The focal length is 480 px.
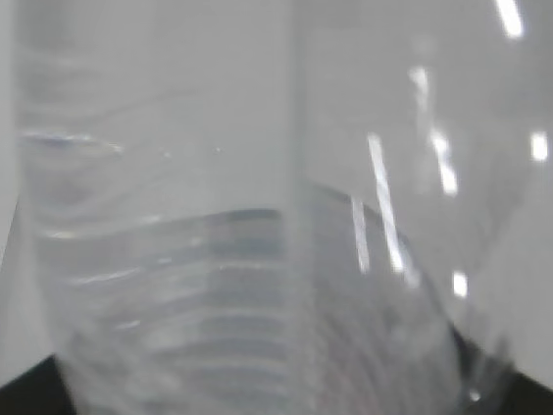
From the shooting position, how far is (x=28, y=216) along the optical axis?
1.392 feet

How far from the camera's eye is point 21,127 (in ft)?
1.465

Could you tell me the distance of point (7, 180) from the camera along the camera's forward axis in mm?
435

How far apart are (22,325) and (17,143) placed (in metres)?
0.169

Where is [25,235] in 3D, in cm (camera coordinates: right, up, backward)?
(-21.9, -2.5, -41.8)

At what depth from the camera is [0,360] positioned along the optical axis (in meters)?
0.388

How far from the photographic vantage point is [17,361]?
1.269ft

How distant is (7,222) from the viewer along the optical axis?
0.430 meters

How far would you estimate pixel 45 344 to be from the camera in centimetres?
39.0

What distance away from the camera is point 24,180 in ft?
1.448

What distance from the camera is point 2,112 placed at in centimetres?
43.0

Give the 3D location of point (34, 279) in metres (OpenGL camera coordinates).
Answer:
(-0.203, -0.060, -0.406)

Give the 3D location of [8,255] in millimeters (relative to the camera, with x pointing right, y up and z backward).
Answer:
(-230, -41, -414)
